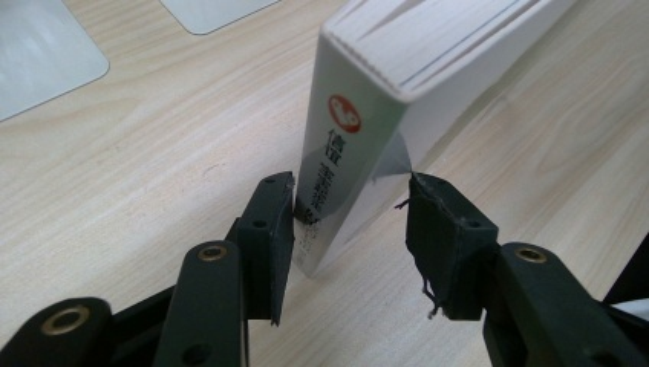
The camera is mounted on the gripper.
| viewer distance to the surface at <264, 217> | 0.080 meters |
| camera range to the surface at <100, 92> | 0.181 meters |
| range to the surface at <430, 292> | 0.157 meters |
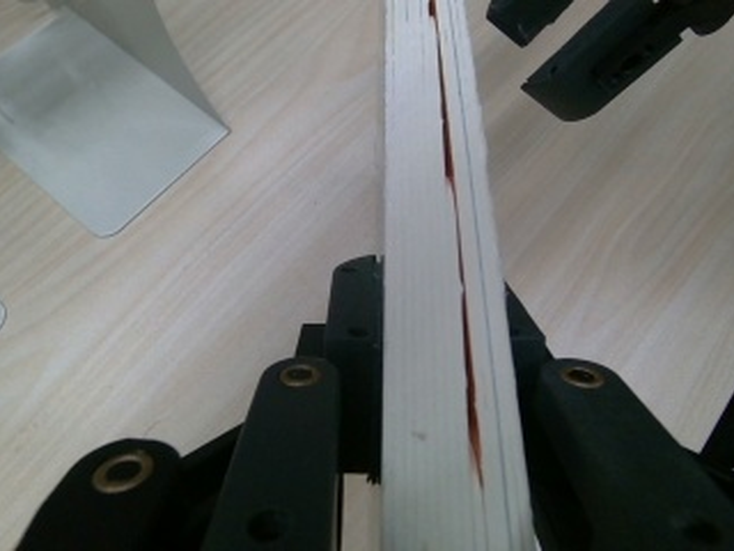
| viewer distance to the surface at <301, 320> | 0.224 meters |
| camera range to the surface at <686, 412> | 0.213 meters |
| range to the surface at <453, 402> | 0.069 meters |
